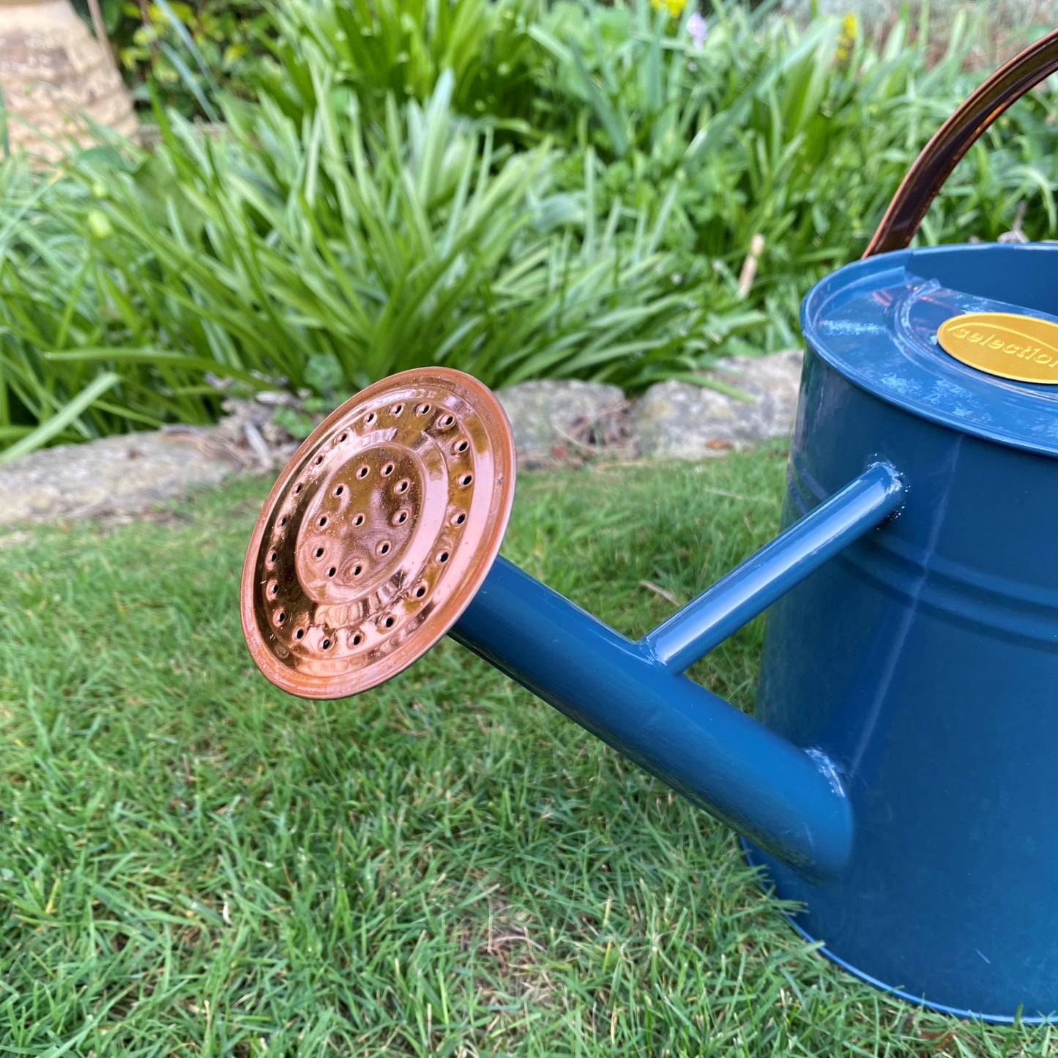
the perforated copper spray head @ (378, 532)–the stone rock @ (718, 411) distance (millimeters):
596
max dimension of the perforated copper spray head @ (378, 532) (millimeters):
104
the stone rock @ (718, 411) camera distance (millimeters):
917
